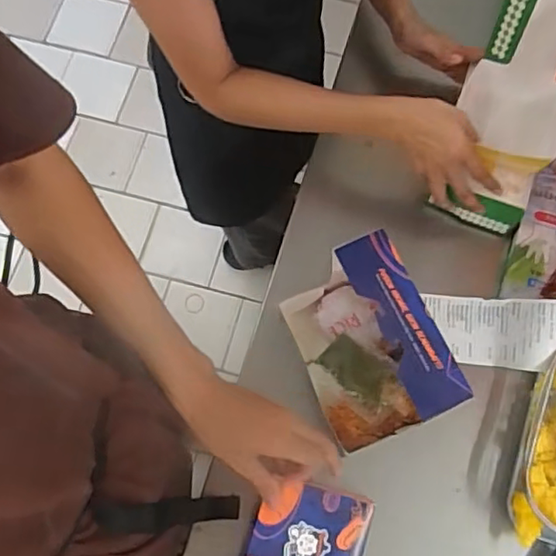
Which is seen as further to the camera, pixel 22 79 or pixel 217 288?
pixel 217 288

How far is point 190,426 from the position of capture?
511 millimetres

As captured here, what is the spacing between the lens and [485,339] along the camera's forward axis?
666mm

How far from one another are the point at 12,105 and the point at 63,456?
8.41 inches

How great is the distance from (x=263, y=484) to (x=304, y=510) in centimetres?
5.4

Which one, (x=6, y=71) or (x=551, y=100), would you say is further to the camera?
(x=551, y=100)

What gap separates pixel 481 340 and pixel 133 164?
1.231 meters

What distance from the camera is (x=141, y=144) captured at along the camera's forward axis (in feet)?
5.438

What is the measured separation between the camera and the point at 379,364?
613mm

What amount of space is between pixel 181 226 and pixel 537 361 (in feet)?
3.742

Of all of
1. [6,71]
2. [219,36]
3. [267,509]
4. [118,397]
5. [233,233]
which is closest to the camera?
[6,71]

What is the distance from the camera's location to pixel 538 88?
2.179ft

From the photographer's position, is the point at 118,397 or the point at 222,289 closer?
the point at 118,397

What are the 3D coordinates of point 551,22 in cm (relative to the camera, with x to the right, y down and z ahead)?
(27.7, -25.6, 60.4)

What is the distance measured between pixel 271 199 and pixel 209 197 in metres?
0.106

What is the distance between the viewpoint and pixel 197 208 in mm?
1050

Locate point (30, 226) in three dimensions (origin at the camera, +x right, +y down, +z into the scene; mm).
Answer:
(-188, -37, 465)

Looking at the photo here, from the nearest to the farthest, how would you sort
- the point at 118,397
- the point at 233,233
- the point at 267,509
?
the point at 118,397 < the point at 267,509 < the point at 233,233

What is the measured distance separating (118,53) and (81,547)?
156.2cm

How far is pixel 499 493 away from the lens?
0.625 m

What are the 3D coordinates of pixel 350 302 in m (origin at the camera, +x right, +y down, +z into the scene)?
(0.080, 0.029, 0.649)

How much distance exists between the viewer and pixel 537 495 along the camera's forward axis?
1.943 feet

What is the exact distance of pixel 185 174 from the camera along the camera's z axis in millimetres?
1007
